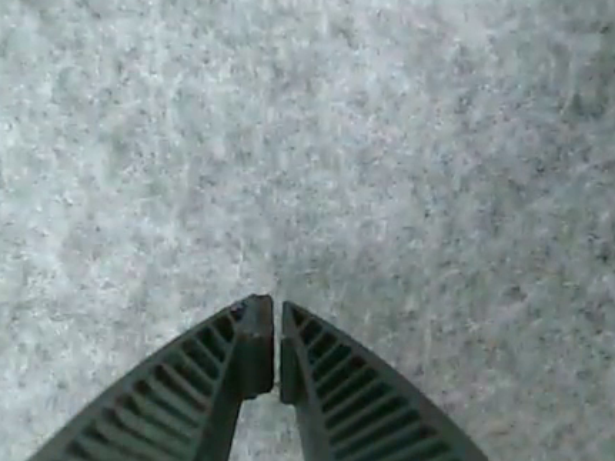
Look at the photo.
Give me the range from the camera to the spot at pixel <14, 56>. Give it in meters. Number only.
Answer: 0.14
Estimate how far the spot at pixel <433, 254> lies from the spot at pixel <535, 127> in the physical scene. Give it in meters. Number only.
Answer: 0.04
I'm wondering how far the spot at pixel <14, 56> is from the spot at pixel <435, 364>. Give it in meters. Number only.
Answer: 0.11
